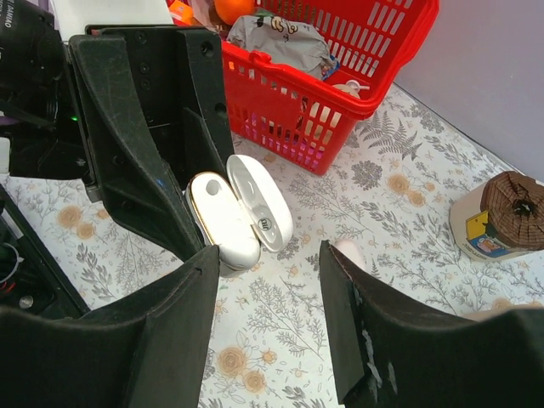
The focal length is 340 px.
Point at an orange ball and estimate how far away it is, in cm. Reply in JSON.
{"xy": [229, 12], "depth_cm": 62.6}
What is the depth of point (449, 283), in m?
0.541
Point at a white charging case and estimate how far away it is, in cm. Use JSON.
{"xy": [242, 212], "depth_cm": 17.0}
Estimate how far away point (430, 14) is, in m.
0.433
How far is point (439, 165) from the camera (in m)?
0.629
